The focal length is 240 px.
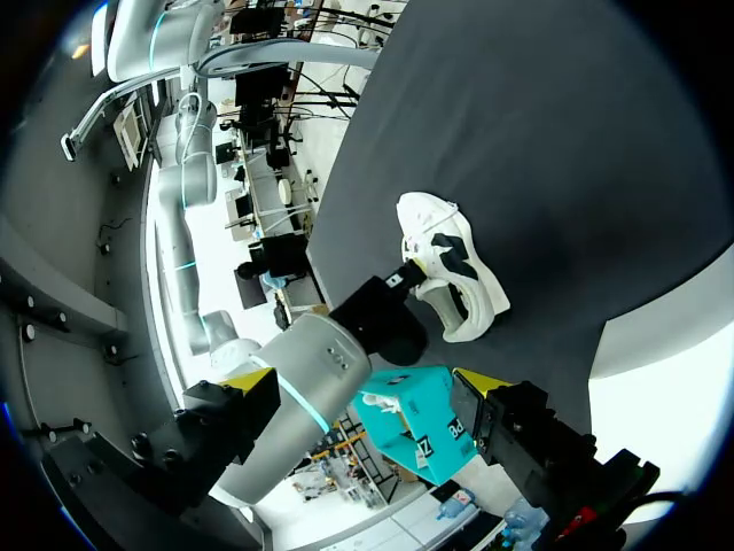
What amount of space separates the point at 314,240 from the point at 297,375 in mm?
978

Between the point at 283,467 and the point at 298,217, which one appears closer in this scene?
the point at 283,467

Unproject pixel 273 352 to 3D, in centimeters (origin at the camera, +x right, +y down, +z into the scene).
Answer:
(-7.5, 5.9, 18.3)

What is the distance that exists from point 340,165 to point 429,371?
64.5 cm

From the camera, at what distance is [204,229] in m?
3.257

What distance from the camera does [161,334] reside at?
7.526 ft

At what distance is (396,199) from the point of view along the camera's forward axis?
0.527 meters

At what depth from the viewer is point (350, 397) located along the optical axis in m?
0.199

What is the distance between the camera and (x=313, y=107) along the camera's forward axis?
2304mm

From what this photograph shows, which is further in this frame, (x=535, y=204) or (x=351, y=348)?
(x=535, y=204)

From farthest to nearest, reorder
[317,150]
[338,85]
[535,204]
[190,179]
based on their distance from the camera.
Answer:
[317,150] > [338,85] > [190,179] > [535,204]

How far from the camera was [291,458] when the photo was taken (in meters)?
0.149

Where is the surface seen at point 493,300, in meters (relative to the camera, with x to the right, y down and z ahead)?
(0.214, 0.031, 0.361)

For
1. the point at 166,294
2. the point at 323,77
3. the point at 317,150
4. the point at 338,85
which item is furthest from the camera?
the point at 166,294

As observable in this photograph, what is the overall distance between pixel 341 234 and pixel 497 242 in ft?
1.900

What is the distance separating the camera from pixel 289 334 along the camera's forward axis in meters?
0.202

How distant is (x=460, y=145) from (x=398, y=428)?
0.940 metres

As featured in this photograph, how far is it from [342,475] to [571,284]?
3787 millimetres

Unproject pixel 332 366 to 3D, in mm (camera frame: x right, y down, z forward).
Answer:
(-27, 69, 187)

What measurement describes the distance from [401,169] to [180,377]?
11.714 feet

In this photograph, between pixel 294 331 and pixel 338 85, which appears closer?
pixel 294 331

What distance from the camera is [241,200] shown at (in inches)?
127.26

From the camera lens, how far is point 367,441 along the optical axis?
3.062m
